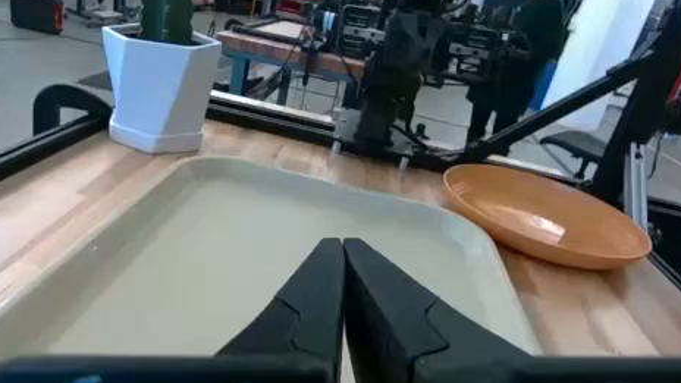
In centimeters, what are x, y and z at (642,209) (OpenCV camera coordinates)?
(41.2, 2.4, 68.3)

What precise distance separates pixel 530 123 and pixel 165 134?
516 millimetres

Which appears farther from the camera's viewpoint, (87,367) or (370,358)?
(370,358)

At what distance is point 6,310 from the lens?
11.53 inches

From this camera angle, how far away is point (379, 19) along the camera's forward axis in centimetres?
65.4

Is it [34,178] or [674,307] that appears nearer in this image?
[34,178]

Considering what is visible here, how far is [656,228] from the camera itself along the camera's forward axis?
0.75 m

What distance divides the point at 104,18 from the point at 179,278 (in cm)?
589.2

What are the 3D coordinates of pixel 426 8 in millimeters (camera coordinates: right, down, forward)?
(102, -221, 574)

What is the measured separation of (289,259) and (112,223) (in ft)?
0.53

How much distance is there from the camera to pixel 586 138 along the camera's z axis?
99.27 inches

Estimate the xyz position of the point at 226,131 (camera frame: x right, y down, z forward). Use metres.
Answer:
(-0.177, -0.093, 0.721)

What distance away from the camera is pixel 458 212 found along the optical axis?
61.1 cm

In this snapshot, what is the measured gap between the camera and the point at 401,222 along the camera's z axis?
562 millimetres

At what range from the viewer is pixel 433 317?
0.229 ft

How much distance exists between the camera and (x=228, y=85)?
1904mm

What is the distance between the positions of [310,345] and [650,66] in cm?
77.4

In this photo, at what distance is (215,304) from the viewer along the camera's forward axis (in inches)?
14.01

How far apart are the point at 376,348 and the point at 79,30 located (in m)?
6.09

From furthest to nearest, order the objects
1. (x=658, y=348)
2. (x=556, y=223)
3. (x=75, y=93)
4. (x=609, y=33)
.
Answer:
(x=609, y=33)
(x=556, y=223)
(x=75, y=93)
(x=658, y=348)

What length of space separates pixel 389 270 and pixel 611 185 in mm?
757

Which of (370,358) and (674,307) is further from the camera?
(674,307)

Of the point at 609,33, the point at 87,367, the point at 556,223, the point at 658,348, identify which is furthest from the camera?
the point at 609,33
